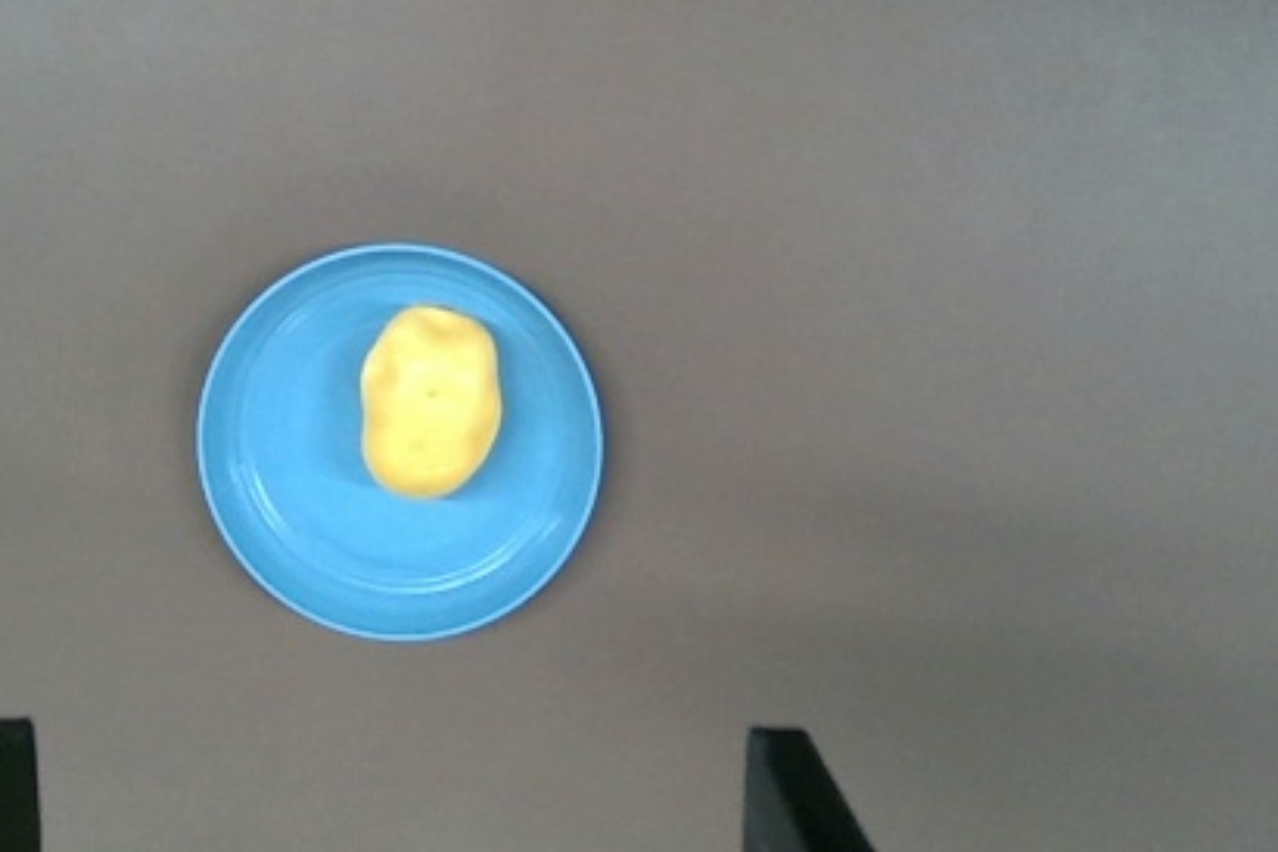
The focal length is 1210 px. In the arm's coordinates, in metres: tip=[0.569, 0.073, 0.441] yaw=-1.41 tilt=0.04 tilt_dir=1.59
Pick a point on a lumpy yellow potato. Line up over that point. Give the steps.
Lumpy yellow potato: pixel (433, 359)
Where the gripper would land: (488, 347)
Offset right in the image ≈ -0.025 m
Offset up in the image ≈ -0.004 m
Image right, in the arm's axes = (cos(yaw), sin(yaw)) = (cos(-1.41), sin(-1.41)) = (0.160, -0.987)
Image up, in the arm's axes = (-sin(yaw), cos(yaw)) = (0.987, 0.160)
Move = offset right × image right + offset up × image up = -0.025 × (0.160, -0.987) + (-0.004) × (0.987, 0.160) = (-0.008, 0.024) m
New position = tip + move = (0.569, 0.073) + (-0.008, 0.024) = (0.561, 0.097) m
Distance to move = √((-0.008)² + 0.024²) = 0.025 m
Lined up before moving (within 0.02 m)? 0.025 ≥ 0.02, so no
